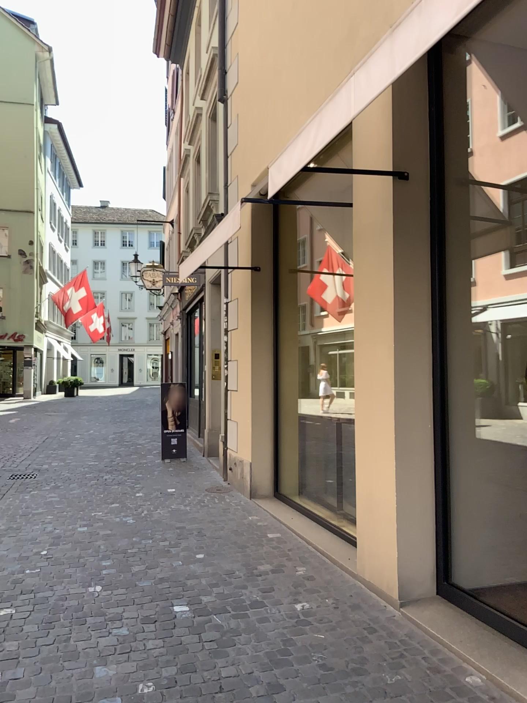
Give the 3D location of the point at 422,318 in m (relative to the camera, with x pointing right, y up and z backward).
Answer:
(0.96, 0.19, -3.57)

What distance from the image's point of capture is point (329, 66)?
4.62 meters

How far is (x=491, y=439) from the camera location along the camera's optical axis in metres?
3.72

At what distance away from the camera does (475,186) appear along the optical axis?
152 inches

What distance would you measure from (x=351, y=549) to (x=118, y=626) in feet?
5.63

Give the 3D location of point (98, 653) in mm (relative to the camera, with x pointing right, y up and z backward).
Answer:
(-850, -1558, -3010)

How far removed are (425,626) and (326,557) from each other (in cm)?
123

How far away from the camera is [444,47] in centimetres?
362

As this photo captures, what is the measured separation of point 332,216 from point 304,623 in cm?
268

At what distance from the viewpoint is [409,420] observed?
352 cm

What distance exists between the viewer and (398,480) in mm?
3500

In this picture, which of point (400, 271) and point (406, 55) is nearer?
point (406, 55)

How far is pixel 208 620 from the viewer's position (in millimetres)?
3365

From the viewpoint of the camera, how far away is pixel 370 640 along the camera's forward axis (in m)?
3.10

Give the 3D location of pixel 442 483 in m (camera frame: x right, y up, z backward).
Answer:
(1.08, -0.81, -3.58)

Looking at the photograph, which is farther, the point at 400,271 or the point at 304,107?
the point at 304,107

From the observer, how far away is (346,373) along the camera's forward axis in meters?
4.15

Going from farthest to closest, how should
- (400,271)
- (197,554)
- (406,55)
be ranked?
(197,554)
(400,271)
(406,55)

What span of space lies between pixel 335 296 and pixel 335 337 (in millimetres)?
297

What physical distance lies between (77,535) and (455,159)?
13.6 feet

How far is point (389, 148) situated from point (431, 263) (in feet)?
2.50

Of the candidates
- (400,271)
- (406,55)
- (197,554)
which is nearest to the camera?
(406,55)

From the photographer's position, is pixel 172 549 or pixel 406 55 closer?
pixel 406 55
